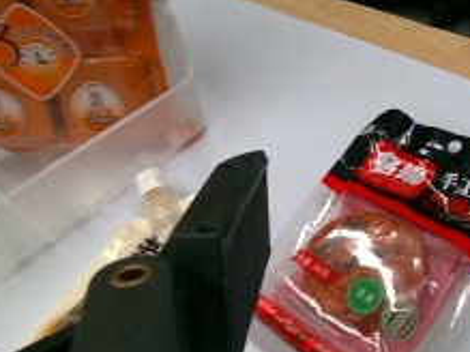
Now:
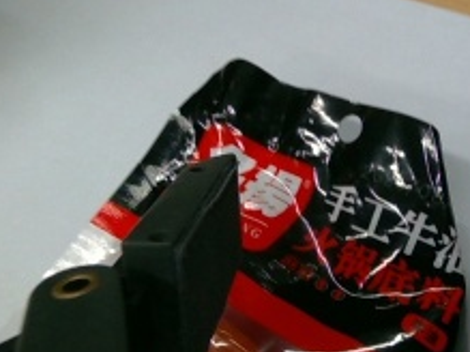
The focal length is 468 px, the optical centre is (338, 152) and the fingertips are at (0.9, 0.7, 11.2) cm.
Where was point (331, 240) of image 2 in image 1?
[445, 196]
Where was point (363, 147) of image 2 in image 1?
[462, 155]
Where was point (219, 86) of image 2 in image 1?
[383, 122]
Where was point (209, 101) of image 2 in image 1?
[377, 129]
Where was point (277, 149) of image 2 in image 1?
[415, 154]
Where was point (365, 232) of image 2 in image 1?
[462, 193]
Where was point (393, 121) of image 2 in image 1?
out of view
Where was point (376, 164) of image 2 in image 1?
[468, 163]
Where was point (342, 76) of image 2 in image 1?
[444, 121]
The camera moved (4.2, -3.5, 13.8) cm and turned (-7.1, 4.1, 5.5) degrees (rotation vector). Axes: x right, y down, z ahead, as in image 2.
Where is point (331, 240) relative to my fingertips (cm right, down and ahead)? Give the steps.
Match in image 1: (445, 196)
Lens distortion: small
Without the rotation = (445, 196) rotated by (7.1, -4.1, -5.5) degrees = (411, 129)
Disparity in y = 129 − 240 = -111 px
Pixels from centre = 129 − 152 = -23 px
Depth = (focal length × move down − pixels from centre × move ahead) ÷ disparity = (468 × (-3.5) − (-23) × 13.8) ÷ (-111) = (-1638 − (-317.4)) ÷ (-111) = -1320.6 ÷ (-111) = 11.9 cm
Right of the camera = (x − centre x) × depth ÷ focal length = (331 − 338) × 11.9 ÷ 468 = -0.2 cm
Down from the camera = (y − centre y) × depth ÷ focal length = (240 − 152) × 11.9 ÷ 468 = 2.2 cm
Offset = (right, down, depth) − fingertips = (-0.2, 2.2, 11.9) − (0.9, 0.7, 11.2) = (-1.1, 1.5, 0.7) cm
Is that point where the fingertips would close? maybe
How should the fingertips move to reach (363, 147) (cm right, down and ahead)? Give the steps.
Match in image 1: (462, 155)
Lens distortion: small
Without the rotation = (462, 155) rotated by (7.1, -4.1, -5.5) degrees = (425, 87)
Disparity in x = 425 − 363 = 62 px
Pixels from centre = 425 − 338 = 87 px
Depth = (focal length × move right − pixels from centre × move ahead) ÷ disparity = (468 × 4.2 − 87 × 13.8) ÷ 62 = (1965.6 − 1200.6) ÷ 62 = 765 ÷ 62 = 12.3 cm
Right of the camera = (x − centre x) × depth ÷ focal length = (363 − 338) × 12.3 ÷ 468 = 0.7 cm
Down from the camera = (y − centre y) × depth ÷ focal length = (147 − 152) × 12.3 ÷ 468 = -0.1 cm
Offset = (right, down, depth) − fingertips = (0.7, -0.1, 12.3) − (0.9, 0.7, 11.2) = (-0.2, -0.8, 1.1) cm
Is that point where the fingertips would close? maybe
